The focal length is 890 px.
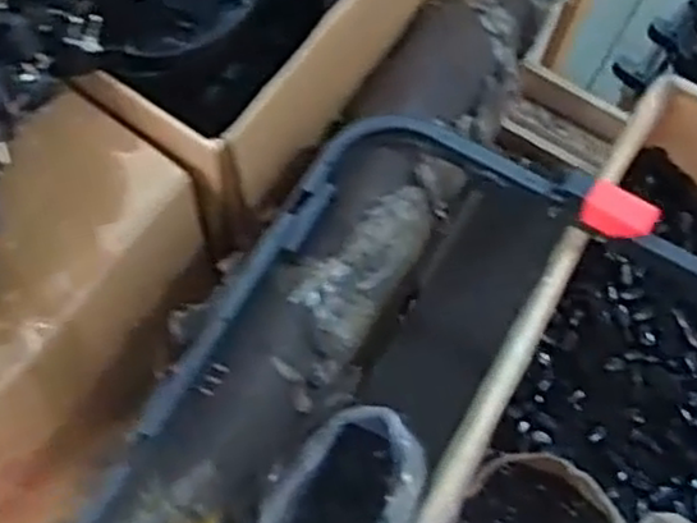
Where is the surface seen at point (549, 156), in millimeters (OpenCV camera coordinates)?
(232, -118, 1006)

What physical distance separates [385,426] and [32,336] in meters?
0.307

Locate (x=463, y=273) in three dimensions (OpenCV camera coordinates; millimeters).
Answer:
(145, 15, 1087)

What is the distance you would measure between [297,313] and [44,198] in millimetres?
222

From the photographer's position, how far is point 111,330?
2.403 ft

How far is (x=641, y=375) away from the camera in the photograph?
90.4cm

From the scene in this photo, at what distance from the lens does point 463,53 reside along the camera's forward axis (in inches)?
33.60

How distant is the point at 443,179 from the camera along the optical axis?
2.656 ft

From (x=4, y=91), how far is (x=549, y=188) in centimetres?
42.3

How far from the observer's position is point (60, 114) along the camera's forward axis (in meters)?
0.734

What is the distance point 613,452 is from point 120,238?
52.5cm

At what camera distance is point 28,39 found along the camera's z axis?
64.7 cm

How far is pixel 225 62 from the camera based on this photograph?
0.790 metres

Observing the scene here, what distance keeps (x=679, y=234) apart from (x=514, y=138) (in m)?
0.219

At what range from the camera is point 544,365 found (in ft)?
2.910

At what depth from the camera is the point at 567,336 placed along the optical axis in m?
0.896

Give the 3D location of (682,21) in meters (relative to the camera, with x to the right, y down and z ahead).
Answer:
(0.607, -0.432, 1.592)

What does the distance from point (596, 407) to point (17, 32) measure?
0.631m
